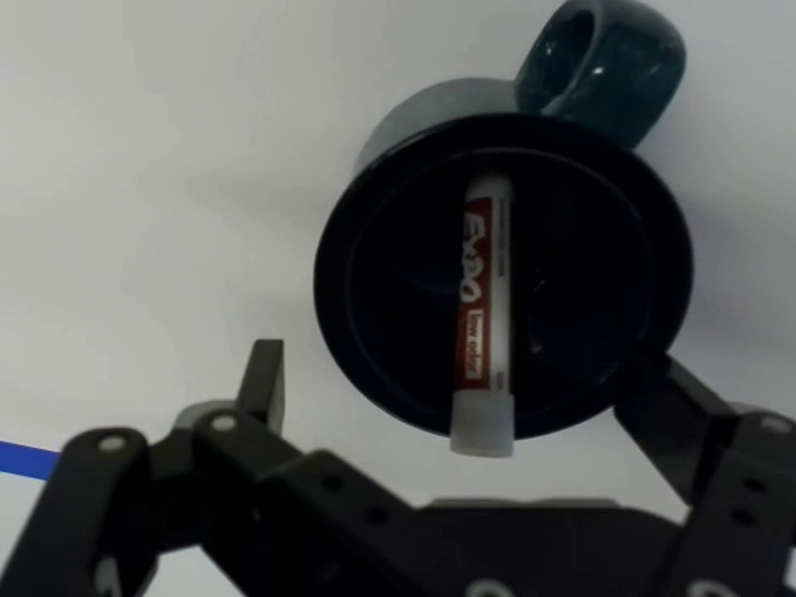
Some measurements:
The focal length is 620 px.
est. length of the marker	3.5 in
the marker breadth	0.6 in
